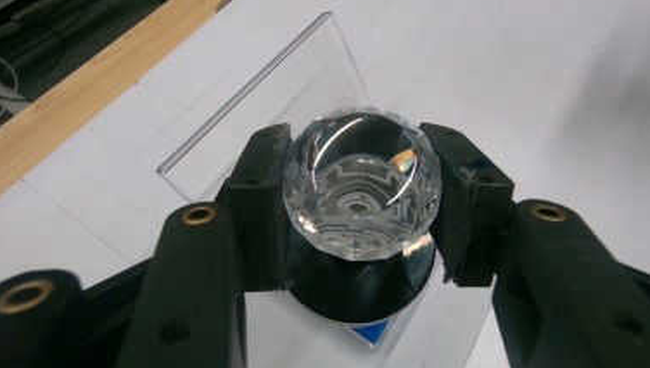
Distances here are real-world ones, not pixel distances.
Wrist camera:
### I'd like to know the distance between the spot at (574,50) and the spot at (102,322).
38.0cm

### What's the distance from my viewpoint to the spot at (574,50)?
31.3cm

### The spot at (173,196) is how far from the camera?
27.9cm

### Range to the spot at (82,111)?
35.9cm

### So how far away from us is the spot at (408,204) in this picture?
9.2cm

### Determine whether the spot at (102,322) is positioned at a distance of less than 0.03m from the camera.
No

